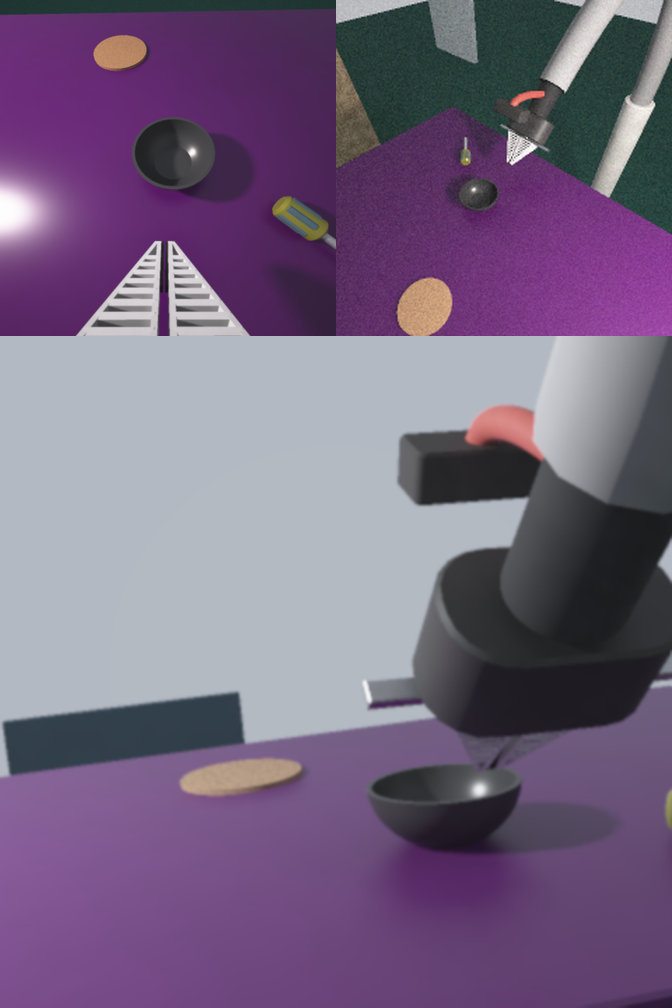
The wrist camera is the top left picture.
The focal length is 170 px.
[INFO] closest to lens, point x=231, y=4 or the screwdriver at x=305, y=221: the screwdriver at x=305, y=221
[INFO] point x=207, y=176 camera depth: 19.5 cm
[INFO] farther one between point x=286, y=256 and the coaster at x=120, y=53: the coaster at x=120, y=53
[INFO] farther one between the bowl at x=173, y=153 and point x=38, y=25: point x=38, y=25
